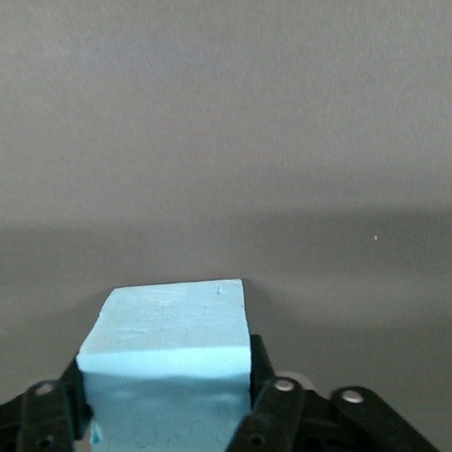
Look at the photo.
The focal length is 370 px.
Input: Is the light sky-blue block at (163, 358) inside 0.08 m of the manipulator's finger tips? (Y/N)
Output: Y.
